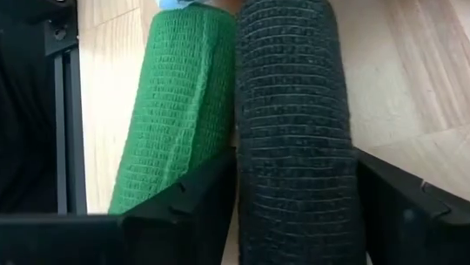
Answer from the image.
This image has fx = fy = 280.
Q1. In the picture, would the green block near 177,99 be moved right or left to get to the black block near 291,179? Format: JSON
A1. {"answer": "right"}

Q2. Approaching the green block near 177,99: gripper up or down in frame? Format: JSON
A2. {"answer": "up"}

Q3. As seen in the frame, should the black block near 291,179 be carried up or down to reach the green block near 177,99? Format: JSON
A3. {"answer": "up"}

